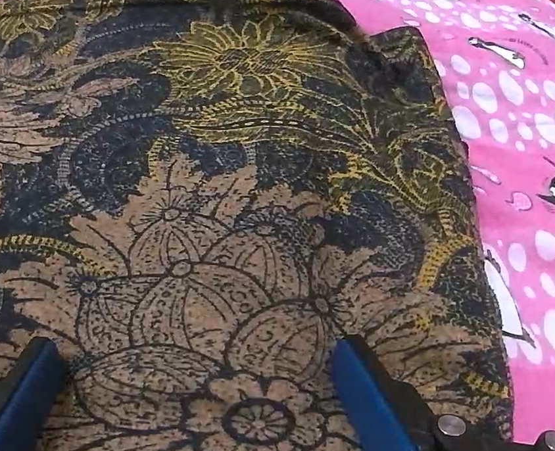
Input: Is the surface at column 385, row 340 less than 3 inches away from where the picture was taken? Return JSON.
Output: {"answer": false}
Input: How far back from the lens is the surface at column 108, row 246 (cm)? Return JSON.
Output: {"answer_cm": 12.6}
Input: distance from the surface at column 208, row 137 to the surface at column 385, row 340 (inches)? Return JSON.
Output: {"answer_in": 4.1}
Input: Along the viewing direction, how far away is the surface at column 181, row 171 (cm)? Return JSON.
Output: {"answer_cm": 14.9}
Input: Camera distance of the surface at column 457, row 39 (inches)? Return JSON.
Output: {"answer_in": 10.3}
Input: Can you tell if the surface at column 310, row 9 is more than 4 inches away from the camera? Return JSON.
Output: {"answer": true}
